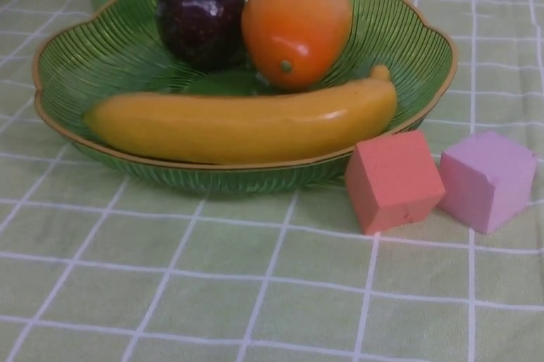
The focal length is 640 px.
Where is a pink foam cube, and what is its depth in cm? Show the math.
Pixel: (487, 166)
Opposite edges: (460, 221), (507, 138)
Apparent size = √((507 - 460)² + (221 - 138)²) = 95 px
Actual size ≈ 4.7 cm
Depth = focal length · actual size / apparent size = 640 · 4.7 / 95 = 31.7 cm
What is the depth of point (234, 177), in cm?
31.6
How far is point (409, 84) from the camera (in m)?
0.41
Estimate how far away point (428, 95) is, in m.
0.38
